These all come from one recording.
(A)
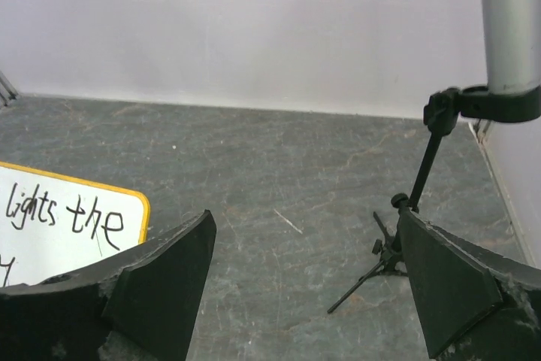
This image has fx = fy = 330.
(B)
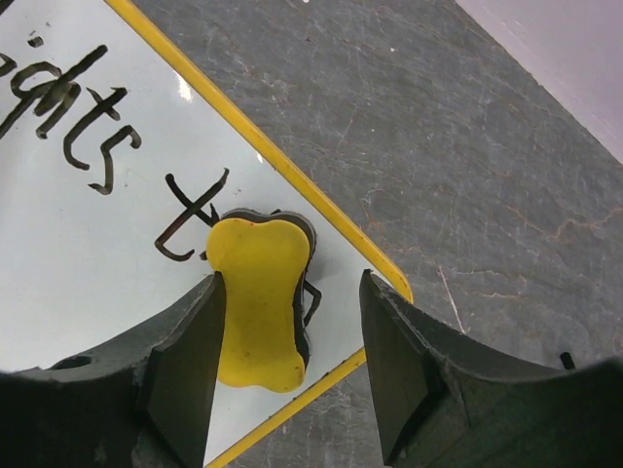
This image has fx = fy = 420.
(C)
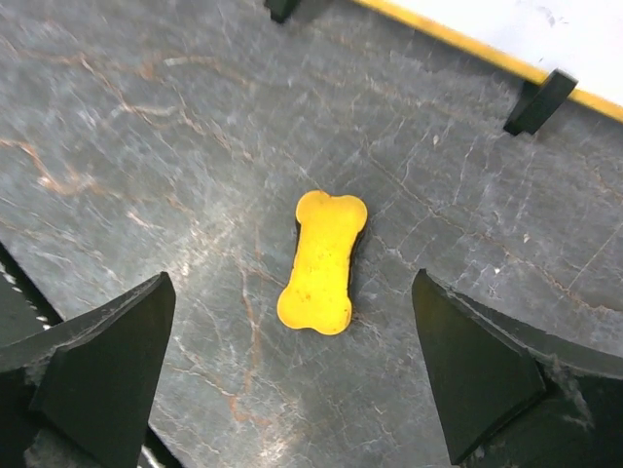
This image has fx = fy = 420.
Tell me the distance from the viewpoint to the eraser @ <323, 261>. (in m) 0.214 m.
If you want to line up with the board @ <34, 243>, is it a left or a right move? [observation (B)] Left.
